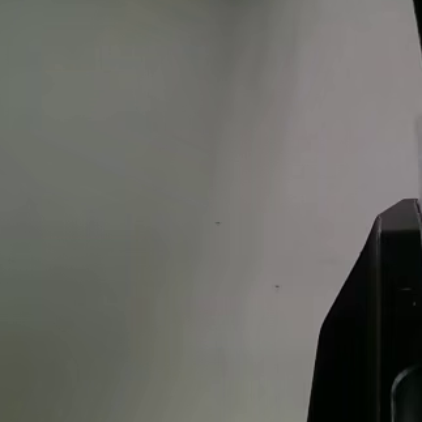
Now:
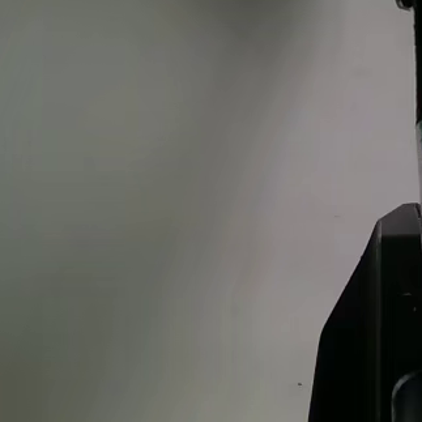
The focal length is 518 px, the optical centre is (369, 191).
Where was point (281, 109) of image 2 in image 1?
[236, 46]
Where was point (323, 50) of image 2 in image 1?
out of view
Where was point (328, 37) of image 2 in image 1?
out of view
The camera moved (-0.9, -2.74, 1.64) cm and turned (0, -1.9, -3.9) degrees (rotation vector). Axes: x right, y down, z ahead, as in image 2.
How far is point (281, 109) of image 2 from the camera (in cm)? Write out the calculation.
Match in image 1: (236, 46)
Lens distortion: small
Corrected for the turn = (236, 46) rotated by (0, 1.9, 3.9) degrees = (264, 39)
Shift in y = 39 - 109 = -70 px
Pixels from centre = 39 - 191 = -152 px
Depth = (focal length * move down - pixels from centre * move ahead) / shift = (518 * (-2.74) - (-152) * 1.64) / (-70) = (-1419.32 - (-249.28)) / (-70) = -1170.04 / (-70) = 16.7 cm
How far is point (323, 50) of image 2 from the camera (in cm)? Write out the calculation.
Match in image 1: out of view, so can't triangulate
Depth by eye ~ 17.4 cm
